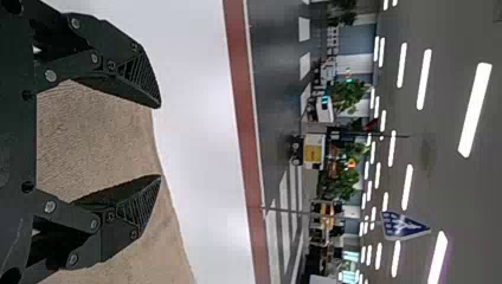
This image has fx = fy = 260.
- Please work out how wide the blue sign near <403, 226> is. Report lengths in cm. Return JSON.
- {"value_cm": 45.7}
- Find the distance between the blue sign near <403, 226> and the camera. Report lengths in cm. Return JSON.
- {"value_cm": 289.3}
